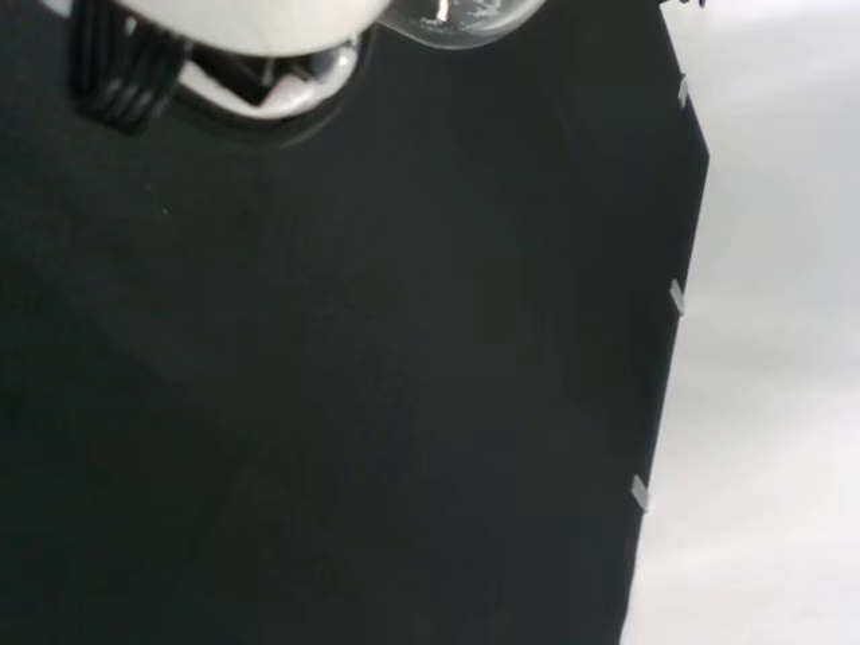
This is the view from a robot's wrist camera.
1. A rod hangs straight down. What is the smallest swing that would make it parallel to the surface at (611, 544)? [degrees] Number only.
90
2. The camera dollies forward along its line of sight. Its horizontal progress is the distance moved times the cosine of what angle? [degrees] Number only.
35
